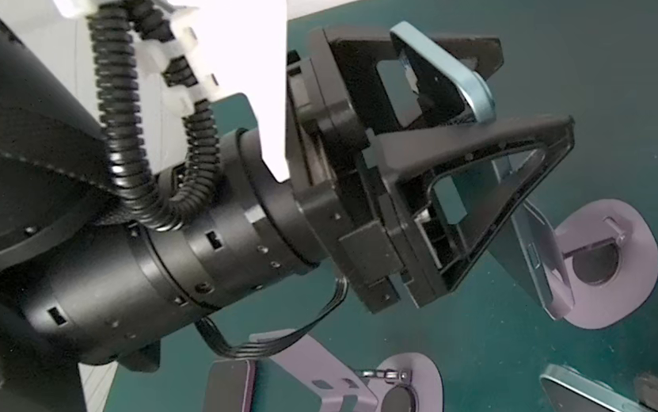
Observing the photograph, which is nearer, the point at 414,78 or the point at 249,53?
the point at 249,53

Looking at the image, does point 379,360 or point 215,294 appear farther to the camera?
point 379,360

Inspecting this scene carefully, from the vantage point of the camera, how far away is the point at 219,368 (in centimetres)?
62.1

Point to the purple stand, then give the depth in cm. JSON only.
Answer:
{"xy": [625, 275], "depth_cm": 31.3}

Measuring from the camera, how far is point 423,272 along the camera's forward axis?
7.93 inches

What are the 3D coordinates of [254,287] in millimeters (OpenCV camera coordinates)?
(-26, 31, 233)

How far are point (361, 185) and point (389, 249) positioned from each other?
0.082 ft

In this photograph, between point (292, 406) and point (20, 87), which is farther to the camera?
point (292, 406)

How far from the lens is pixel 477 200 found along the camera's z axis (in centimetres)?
21.2

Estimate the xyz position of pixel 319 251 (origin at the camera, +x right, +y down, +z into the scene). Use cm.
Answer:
(-0.2, 1.7, 22.2)

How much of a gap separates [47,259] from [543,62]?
0.36 metres

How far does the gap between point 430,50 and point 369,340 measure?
0.32 meters

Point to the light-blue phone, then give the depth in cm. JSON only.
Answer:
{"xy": [536, 257], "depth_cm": 25.4}

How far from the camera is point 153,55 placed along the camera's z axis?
0.19m

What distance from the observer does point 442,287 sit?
0.21m

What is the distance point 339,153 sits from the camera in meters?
0.21

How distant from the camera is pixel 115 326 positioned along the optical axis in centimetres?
23.2

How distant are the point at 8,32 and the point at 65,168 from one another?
39 mm

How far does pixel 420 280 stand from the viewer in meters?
0.20
